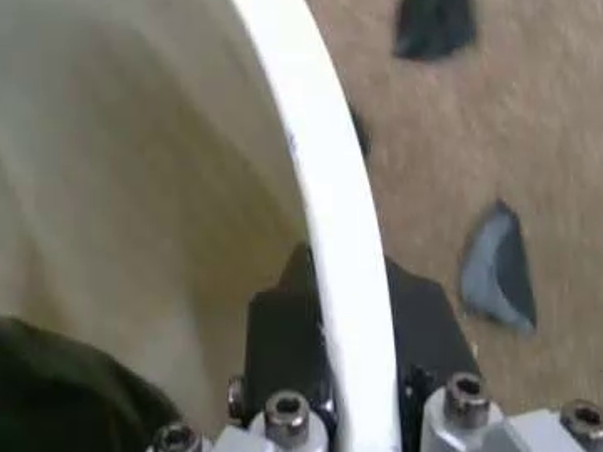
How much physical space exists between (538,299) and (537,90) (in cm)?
11.7

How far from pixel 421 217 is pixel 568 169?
0.10 metres

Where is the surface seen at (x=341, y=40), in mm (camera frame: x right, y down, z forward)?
(32, -113, 455)

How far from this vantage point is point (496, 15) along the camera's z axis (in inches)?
16.75

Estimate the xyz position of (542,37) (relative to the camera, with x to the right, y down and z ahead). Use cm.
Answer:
(17.5, -10.3, 41.1)

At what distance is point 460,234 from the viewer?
0.39 m

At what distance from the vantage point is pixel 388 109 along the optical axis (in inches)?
16.92

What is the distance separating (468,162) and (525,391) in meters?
0.13

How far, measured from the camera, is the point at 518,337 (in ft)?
1.17

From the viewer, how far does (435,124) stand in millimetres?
417

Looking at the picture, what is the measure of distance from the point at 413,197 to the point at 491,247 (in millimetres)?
62

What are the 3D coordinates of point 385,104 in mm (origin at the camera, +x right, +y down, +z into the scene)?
(64, -70, 432)

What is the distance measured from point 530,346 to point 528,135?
0.11 metres

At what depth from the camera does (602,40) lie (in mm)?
397

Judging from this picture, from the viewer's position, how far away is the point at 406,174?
0.41 meters

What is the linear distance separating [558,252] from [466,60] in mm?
129

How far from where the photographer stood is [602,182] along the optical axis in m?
0.37

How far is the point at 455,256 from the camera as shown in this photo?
1.259 ft
